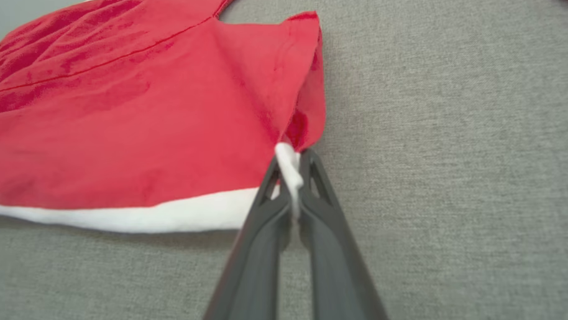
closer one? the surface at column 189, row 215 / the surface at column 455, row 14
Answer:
surface at column 189, row 215
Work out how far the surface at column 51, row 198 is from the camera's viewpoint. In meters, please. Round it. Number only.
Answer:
0.18
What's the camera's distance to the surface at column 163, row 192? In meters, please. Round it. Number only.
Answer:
0.16
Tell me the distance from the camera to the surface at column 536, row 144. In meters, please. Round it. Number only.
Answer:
0.13
